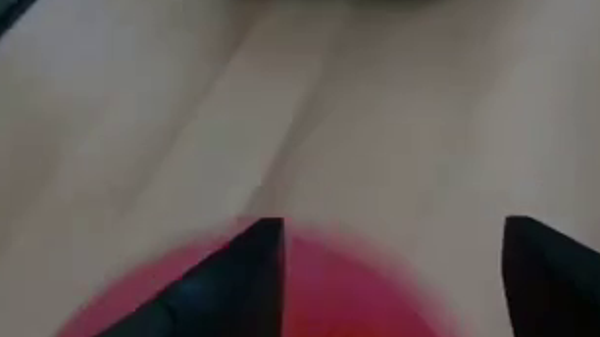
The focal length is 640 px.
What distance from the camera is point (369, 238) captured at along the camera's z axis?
22.1 cm

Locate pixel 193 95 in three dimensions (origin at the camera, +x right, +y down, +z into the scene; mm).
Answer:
(-47, -33, 287)

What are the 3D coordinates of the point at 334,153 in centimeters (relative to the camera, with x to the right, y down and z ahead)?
(1.4, -0.6, 24.7)

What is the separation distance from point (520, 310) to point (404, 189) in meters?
0.13

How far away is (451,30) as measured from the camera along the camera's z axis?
271 millimetres

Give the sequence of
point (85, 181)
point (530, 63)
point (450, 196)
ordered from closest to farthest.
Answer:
point (450, 196), point (530, 63), point (85, 181)

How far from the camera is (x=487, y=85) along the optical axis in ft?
0.81

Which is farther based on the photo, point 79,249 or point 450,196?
point 79,249

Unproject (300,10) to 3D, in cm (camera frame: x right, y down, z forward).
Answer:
(0.1, -7.6, 30.4)

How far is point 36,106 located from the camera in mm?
310

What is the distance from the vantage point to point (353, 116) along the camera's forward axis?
0.26 metres

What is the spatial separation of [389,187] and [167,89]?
11.9 cm

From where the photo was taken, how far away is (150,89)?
296mm

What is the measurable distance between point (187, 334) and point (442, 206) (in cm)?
16.5

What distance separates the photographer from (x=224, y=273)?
0.276ft

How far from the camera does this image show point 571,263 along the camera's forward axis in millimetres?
85

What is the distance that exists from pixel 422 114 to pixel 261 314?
174 mm

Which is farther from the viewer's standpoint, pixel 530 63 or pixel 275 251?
pixel 530 63

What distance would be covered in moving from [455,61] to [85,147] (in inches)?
6.40

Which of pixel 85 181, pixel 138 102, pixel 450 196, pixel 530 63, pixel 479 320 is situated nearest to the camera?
pixel 479 320

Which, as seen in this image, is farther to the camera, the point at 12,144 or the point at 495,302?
the point at 12,144

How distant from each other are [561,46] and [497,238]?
9.3cm

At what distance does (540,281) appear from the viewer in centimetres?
8.9
